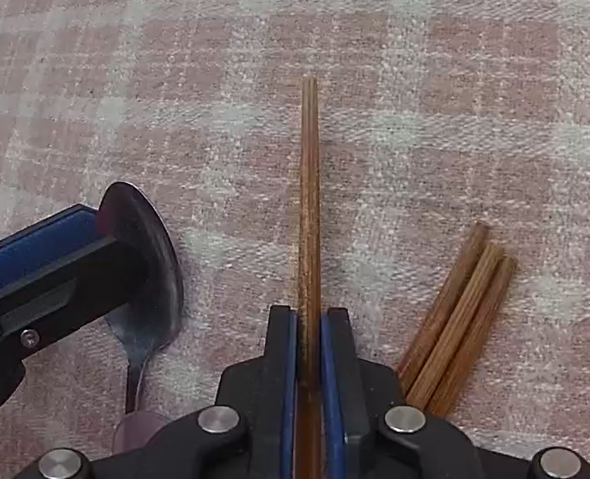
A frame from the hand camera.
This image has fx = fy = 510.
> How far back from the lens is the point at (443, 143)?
12.5 cm
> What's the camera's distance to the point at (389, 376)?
10.0 cm
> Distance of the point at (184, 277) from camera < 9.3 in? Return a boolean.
true
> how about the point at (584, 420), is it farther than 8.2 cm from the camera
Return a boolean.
true
